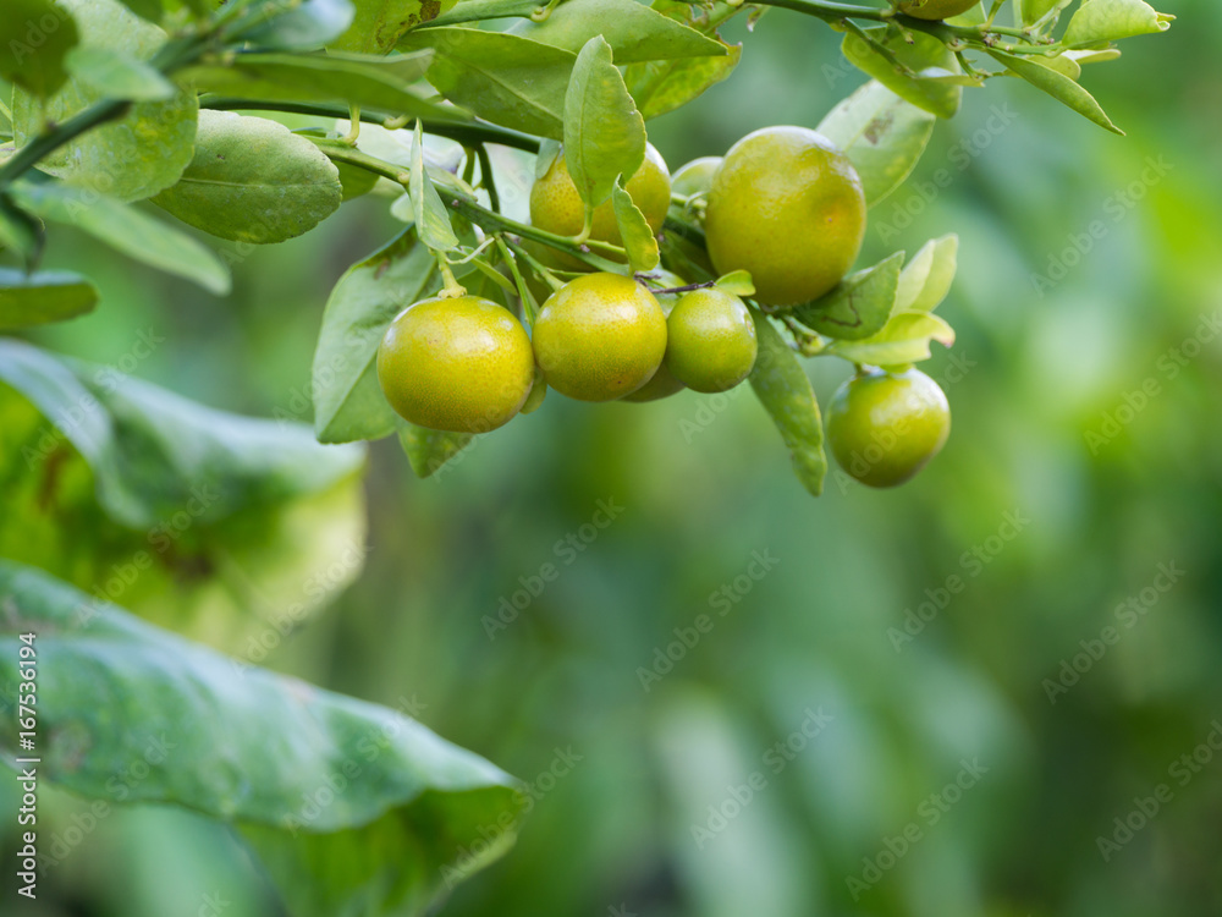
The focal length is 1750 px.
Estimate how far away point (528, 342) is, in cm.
35.2
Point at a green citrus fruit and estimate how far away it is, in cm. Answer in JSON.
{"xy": [786, 214], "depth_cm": 37.8}
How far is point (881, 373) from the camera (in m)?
0.416
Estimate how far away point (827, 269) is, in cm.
38.8
